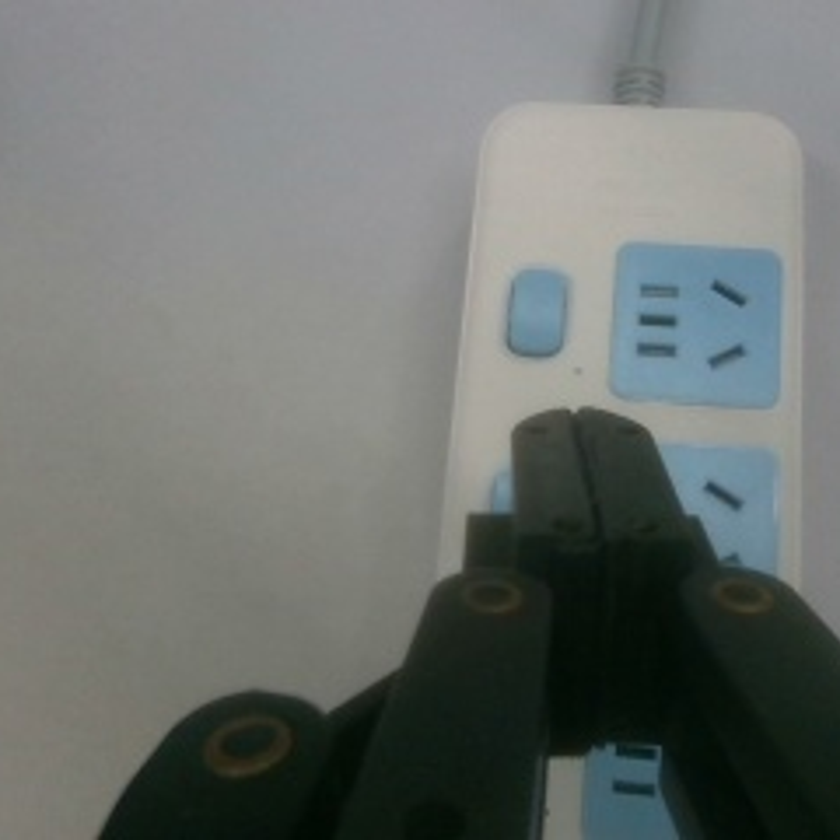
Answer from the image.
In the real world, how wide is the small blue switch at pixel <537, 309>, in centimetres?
1.2 cm
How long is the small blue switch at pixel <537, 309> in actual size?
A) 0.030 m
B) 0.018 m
B)
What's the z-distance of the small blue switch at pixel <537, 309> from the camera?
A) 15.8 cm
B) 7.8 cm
A)
